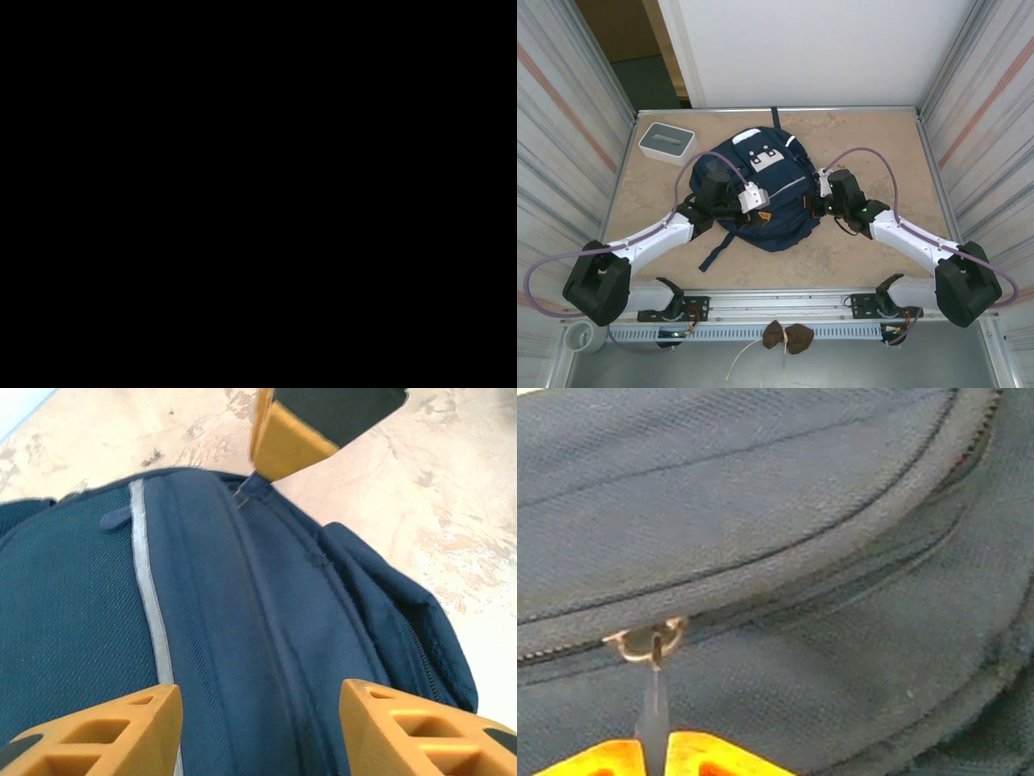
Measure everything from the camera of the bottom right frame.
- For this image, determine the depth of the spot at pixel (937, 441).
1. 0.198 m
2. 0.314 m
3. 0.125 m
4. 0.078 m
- 3.
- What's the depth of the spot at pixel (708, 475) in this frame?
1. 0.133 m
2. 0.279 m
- 1.
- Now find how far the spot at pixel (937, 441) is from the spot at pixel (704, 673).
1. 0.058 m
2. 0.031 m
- 1.
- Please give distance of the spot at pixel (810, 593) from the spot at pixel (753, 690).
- 0.021 m
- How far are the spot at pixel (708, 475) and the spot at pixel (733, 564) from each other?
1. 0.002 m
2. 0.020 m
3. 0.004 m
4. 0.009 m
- 2.
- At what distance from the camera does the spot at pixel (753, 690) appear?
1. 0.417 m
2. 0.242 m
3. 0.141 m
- 3.
